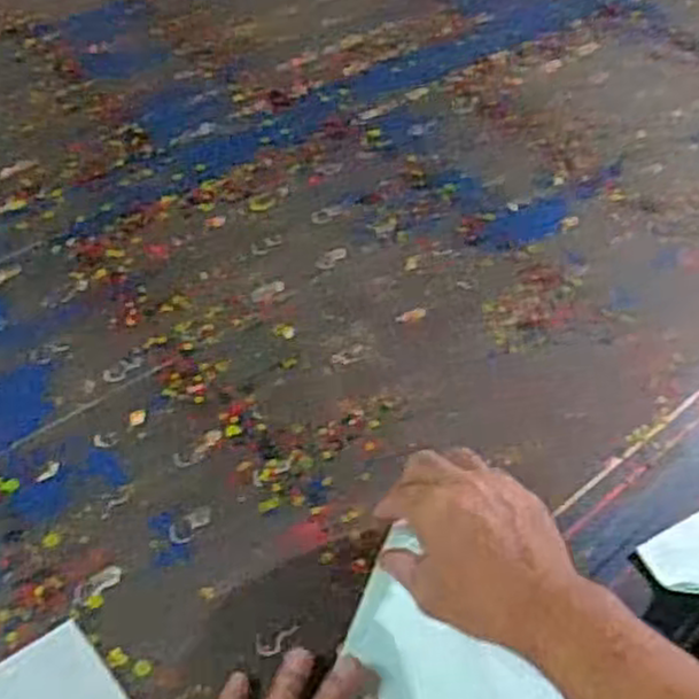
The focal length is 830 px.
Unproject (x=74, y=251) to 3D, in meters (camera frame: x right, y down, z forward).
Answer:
(-0.254, -0.090, 0.749)

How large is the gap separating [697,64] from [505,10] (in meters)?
0.254

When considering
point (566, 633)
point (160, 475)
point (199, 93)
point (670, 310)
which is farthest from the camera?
point (199, 93)

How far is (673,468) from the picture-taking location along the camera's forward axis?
0.689 meters

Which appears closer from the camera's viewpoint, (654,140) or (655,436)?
(655,436)

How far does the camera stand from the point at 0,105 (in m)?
0.870

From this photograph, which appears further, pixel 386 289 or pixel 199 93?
pixel 199 93

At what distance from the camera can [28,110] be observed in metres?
0.869

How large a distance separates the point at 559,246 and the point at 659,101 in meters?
0.321

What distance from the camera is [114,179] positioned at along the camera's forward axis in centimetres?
81.7

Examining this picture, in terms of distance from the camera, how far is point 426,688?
54.2cm

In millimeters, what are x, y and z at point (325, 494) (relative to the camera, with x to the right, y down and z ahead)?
(-19, 109, 626)

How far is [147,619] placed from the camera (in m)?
0.547

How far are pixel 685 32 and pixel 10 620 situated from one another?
1098 mm

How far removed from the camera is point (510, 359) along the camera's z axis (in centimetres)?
73.9

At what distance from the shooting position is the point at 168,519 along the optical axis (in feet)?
1.945

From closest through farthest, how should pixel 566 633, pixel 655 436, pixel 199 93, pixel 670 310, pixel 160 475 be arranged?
pixel 566 633
pixel 160 475
pixel 655 436
pixel 670 310
pixel 199 93

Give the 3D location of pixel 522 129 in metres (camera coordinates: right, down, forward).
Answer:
(0.194, -0.249, 0.964)

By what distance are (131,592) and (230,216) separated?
0.390 meters

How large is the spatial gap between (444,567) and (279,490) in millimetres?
162

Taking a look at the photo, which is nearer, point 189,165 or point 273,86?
point 189,165

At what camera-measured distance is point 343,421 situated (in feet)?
2.202

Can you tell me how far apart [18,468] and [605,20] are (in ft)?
3.136
